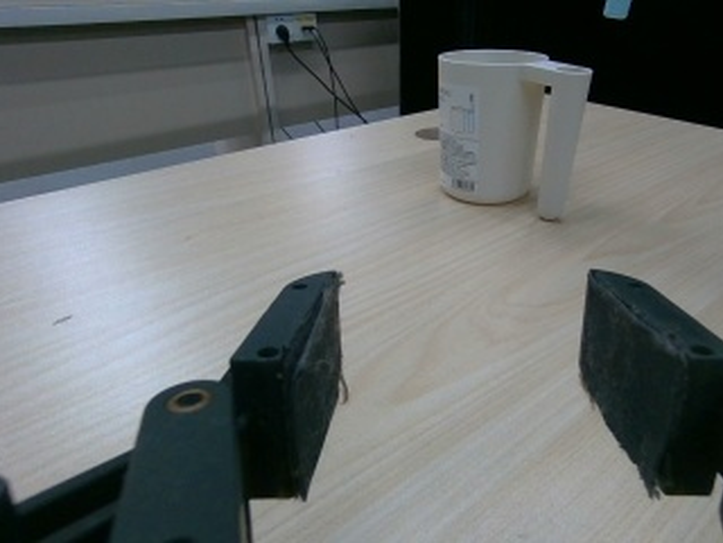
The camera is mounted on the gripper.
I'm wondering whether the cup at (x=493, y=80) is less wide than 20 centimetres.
yes
